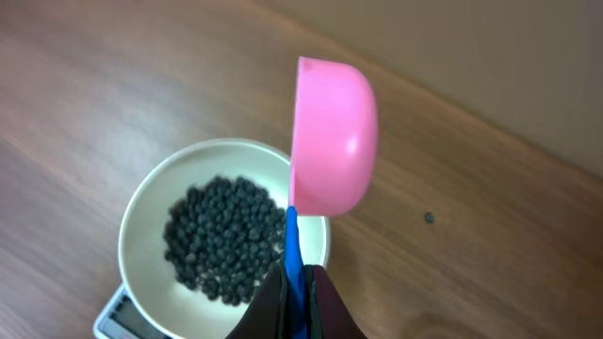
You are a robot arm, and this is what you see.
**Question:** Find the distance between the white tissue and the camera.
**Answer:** No white tissue in view

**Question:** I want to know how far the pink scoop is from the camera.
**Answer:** Approx. 11.5 cm

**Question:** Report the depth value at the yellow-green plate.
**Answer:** Not in view

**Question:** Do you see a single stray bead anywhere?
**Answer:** Yes

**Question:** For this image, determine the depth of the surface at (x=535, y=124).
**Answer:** Approx. 41.2 cm

